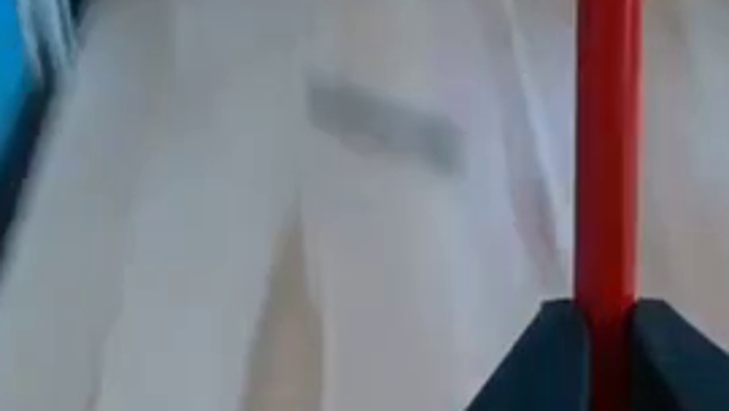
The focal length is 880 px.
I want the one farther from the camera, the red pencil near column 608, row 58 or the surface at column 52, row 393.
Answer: surface at column 52, row 393
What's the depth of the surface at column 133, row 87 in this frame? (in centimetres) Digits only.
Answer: 45.1
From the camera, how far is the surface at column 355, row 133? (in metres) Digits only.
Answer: 0.396
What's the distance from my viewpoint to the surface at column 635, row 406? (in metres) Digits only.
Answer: 0.085
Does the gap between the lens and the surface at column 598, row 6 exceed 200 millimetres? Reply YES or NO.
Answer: NO.
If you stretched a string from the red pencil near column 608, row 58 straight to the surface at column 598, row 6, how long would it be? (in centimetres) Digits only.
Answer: 0.6
